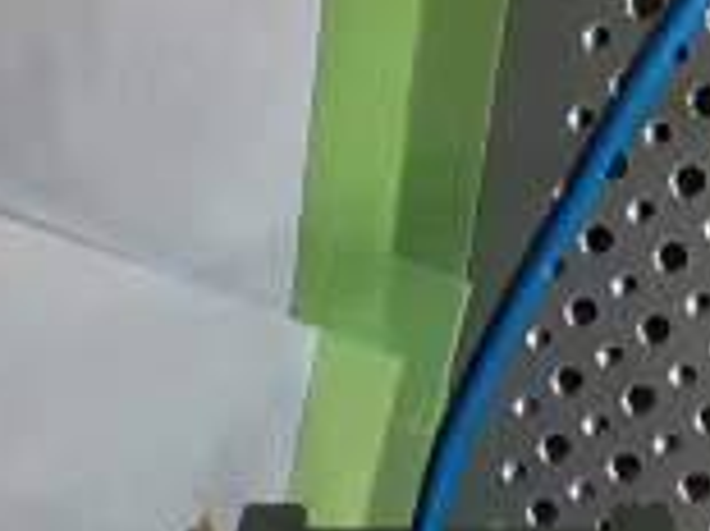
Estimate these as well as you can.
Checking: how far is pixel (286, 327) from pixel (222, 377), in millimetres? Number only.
29
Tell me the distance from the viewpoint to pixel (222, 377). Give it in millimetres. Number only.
417
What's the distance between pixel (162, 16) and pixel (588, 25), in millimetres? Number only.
122
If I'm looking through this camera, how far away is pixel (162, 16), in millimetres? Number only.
398
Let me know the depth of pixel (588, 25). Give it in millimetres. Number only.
351
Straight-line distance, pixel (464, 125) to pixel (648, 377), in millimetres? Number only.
83
